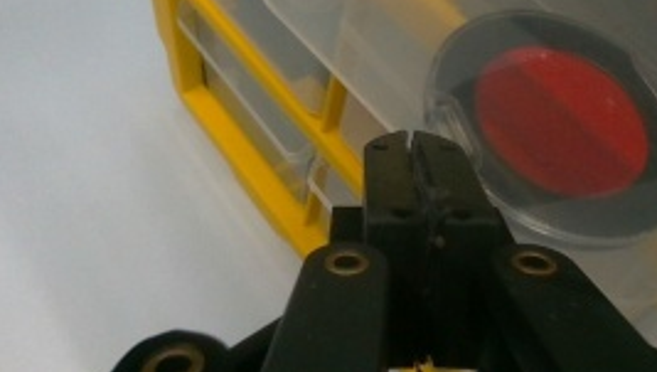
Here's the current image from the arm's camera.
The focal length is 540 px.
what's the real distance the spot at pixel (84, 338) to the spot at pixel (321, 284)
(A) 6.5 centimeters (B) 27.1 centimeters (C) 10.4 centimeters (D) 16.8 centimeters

(B)

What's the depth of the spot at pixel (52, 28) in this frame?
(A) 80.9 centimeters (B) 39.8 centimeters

(B)

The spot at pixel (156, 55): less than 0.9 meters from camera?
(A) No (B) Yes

(B)

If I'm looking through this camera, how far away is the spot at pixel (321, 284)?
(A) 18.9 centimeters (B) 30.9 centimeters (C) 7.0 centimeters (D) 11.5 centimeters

(C)

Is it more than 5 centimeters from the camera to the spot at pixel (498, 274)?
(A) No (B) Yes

(B)

